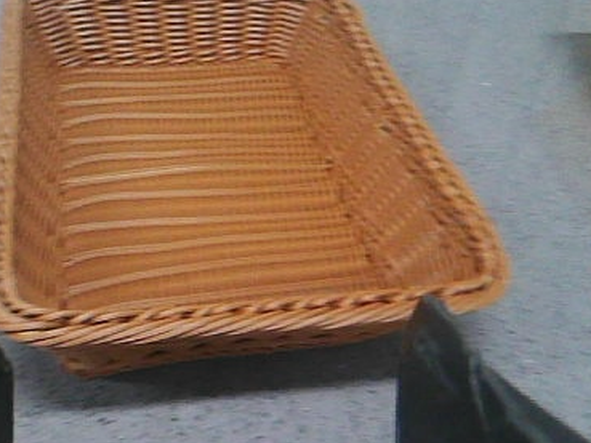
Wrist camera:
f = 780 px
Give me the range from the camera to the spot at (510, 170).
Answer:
553 mm
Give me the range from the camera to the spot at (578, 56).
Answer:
700 mm
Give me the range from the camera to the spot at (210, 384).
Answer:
380 mm
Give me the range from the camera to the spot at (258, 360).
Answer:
394 mm
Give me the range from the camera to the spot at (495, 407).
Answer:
91 mm
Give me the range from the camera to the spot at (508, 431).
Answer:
87 mm
